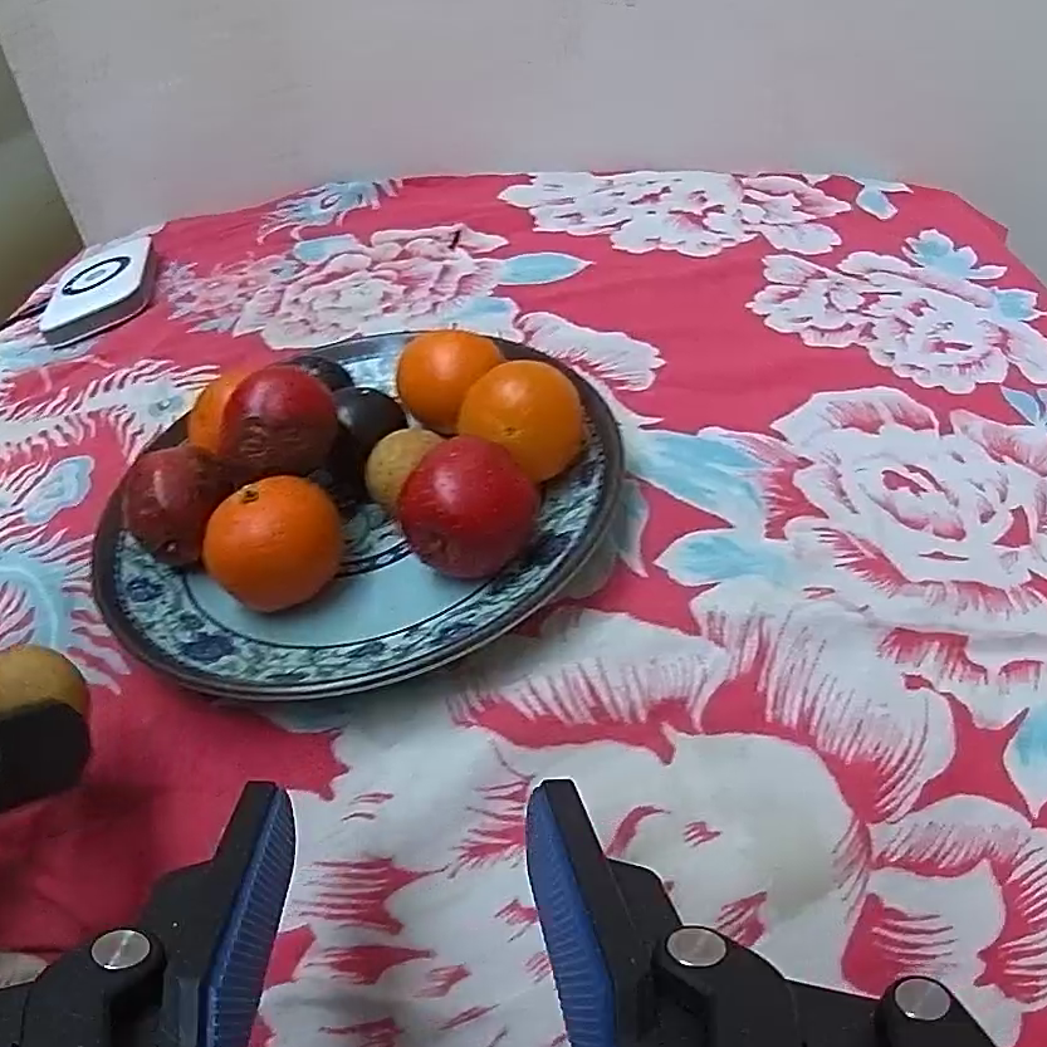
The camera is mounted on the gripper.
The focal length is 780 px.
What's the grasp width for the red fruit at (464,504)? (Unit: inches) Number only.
1.2
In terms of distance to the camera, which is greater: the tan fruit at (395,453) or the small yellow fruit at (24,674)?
tan fruit
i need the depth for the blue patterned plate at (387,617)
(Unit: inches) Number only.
7.2
